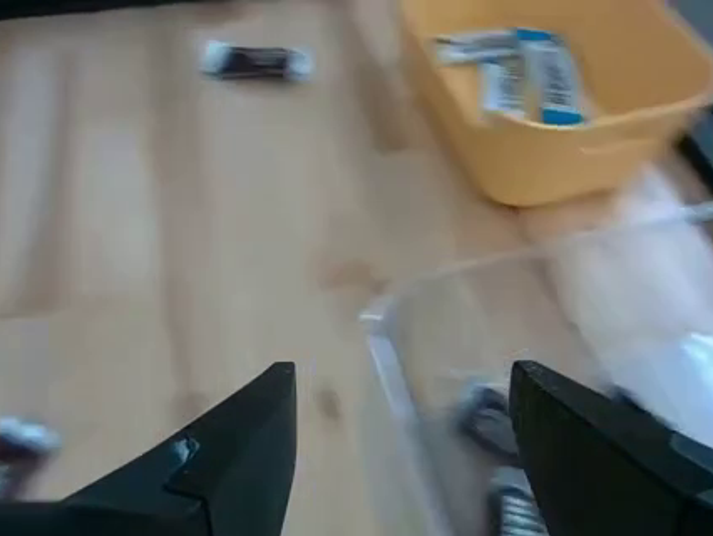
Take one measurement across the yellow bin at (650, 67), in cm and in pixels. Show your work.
Real size ≈ 16.7 cm
Edge pixels: (427, 103), (710, 103)
Apparent size = 710 − 427 = 283 px
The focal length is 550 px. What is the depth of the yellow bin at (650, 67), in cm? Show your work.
Distance from the camera = focal length × real size ÷ apparent size = 550 × 16.7 ÷ 283 = 32.5 cm
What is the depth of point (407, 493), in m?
0.25
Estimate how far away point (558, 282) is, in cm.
31.9
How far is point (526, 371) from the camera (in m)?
0.10
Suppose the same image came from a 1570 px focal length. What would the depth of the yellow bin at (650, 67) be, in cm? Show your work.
Distance from the camera = focal length × real size ÷ apparent size = 1570 × 16.7 ÷ 283 = 92.6 cm
